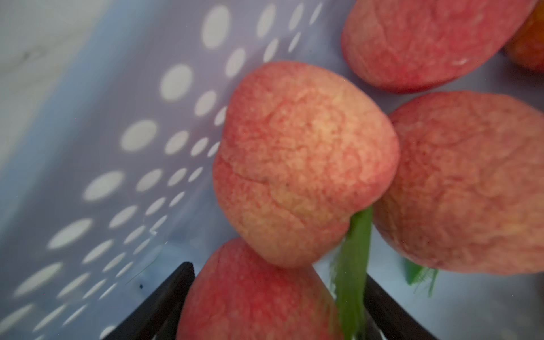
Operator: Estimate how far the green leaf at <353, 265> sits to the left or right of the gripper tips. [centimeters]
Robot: Right 2.8 cm.
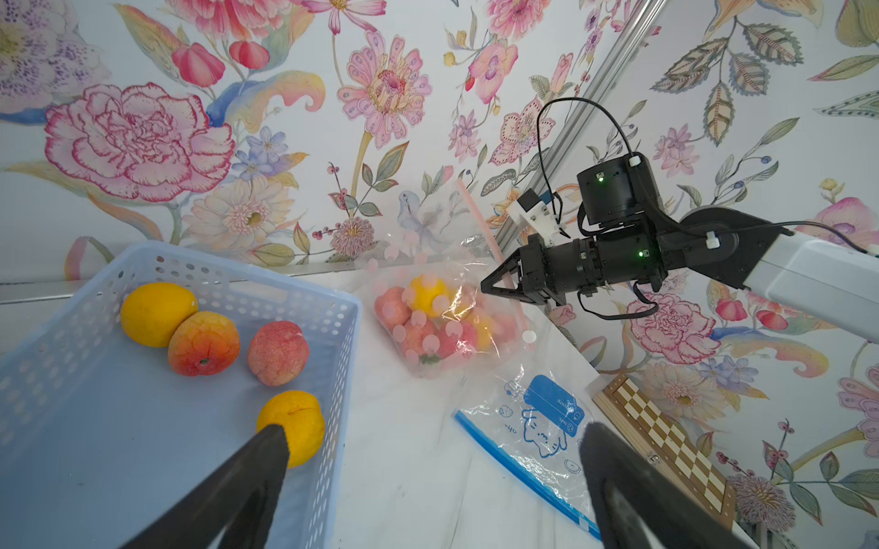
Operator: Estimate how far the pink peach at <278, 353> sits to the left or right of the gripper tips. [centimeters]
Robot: Left 17.4 cm.
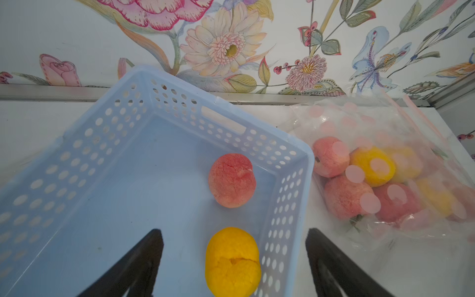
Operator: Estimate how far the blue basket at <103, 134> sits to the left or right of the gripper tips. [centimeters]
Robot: Left 15.6 cm.
